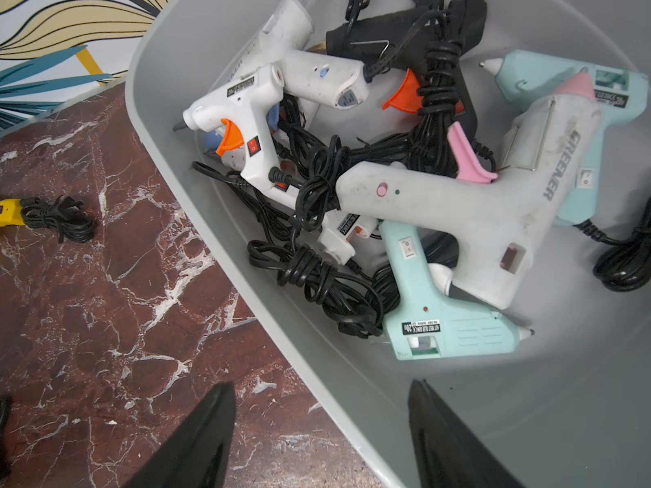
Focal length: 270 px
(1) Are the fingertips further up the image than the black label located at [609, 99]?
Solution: No.
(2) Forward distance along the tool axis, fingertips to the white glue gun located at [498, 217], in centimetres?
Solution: That'd be 10.8 cm.
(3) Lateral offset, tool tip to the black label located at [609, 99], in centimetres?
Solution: 21.3 cm to the right to line up with the black label located at [609, 99].
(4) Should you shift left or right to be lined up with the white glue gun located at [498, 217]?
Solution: For the white glue gun located at [498, 217], it's right.
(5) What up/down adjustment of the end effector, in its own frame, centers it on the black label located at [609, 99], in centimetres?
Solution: The up/down offset of the black label located at [609, 99] from the tool axis, in the gripper frame, is 8.5 cm up.
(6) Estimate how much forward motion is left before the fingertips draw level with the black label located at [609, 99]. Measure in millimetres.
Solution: 164 mm more.
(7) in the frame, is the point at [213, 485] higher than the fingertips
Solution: No.
